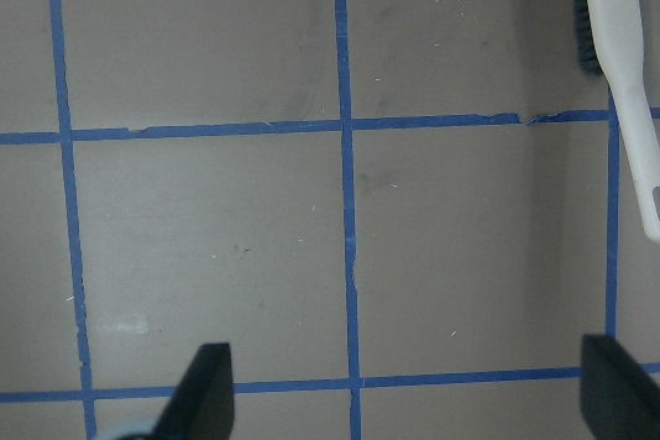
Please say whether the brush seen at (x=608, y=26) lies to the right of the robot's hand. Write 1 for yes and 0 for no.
1
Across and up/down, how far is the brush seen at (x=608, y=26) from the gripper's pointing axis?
Right 18 cm; up 12 cm.
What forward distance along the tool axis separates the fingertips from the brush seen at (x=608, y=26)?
Roughly 30 cm.
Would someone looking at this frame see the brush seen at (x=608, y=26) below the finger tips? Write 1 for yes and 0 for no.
0.
